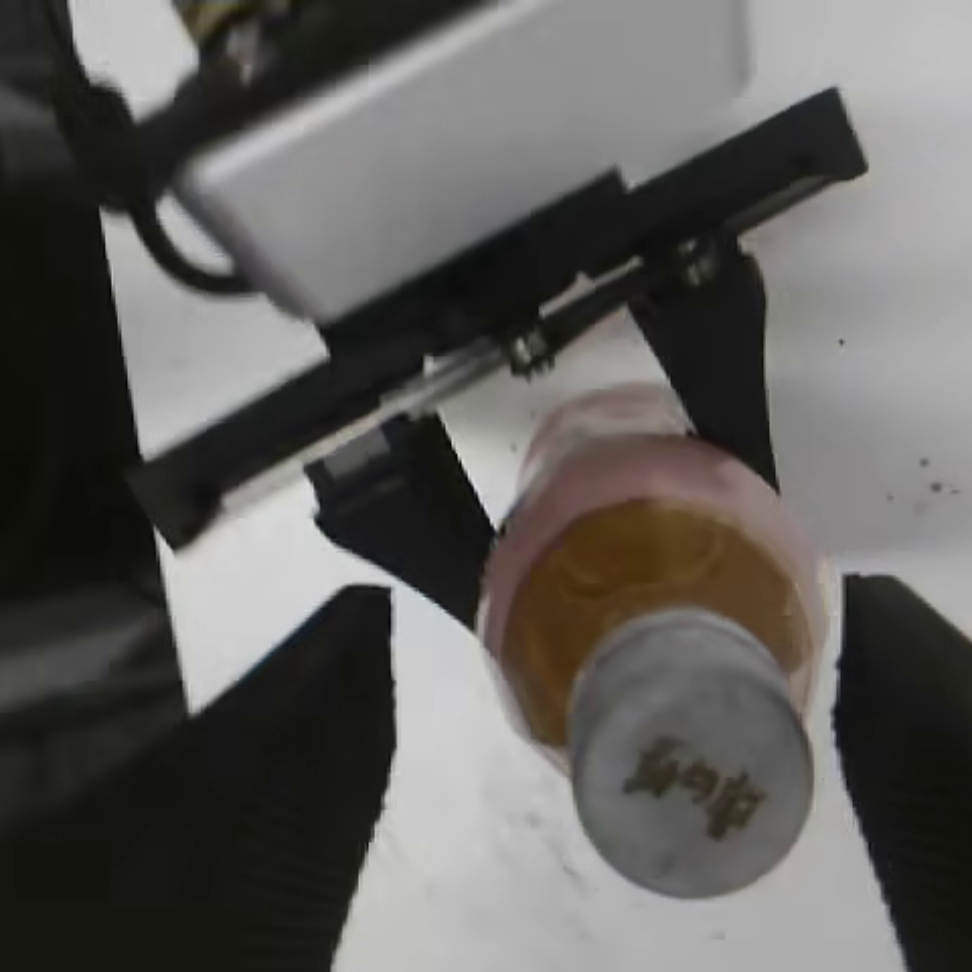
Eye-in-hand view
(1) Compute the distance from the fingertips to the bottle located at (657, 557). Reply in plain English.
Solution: Distance from the claw tips to the bottle located at (657, 557) is estimated at 2.5 cm.
